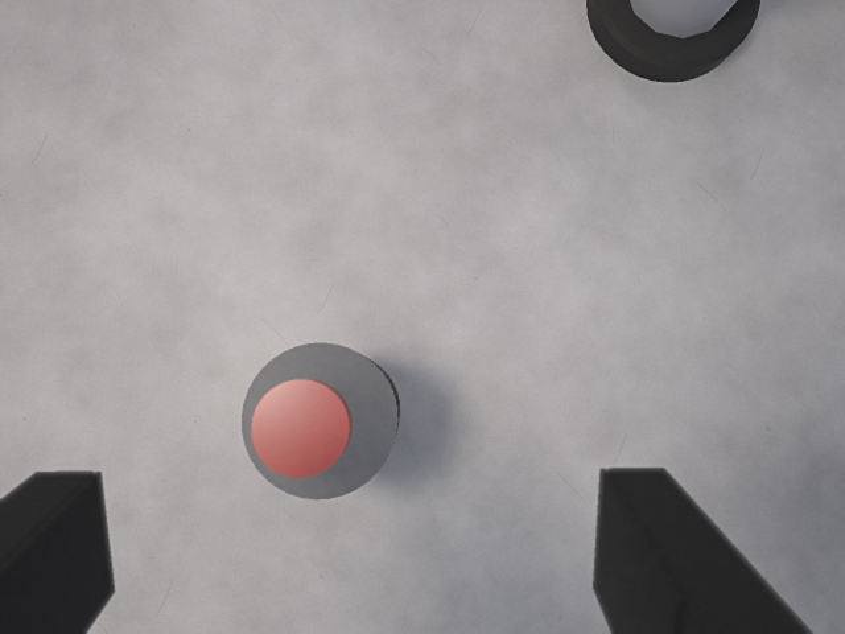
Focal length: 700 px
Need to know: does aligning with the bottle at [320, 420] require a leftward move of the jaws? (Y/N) Y
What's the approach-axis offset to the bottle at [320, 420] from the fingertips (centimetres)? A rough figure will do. 10 cm
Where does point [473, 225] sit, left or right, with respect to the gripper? right
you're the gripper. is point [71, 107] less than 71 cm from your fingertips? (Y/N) Y
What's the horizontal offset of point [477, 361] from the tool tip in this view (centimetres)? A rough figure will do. 4 cm to the right
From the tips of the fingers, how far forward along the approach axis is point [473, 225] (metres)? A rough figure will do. 0.28 m
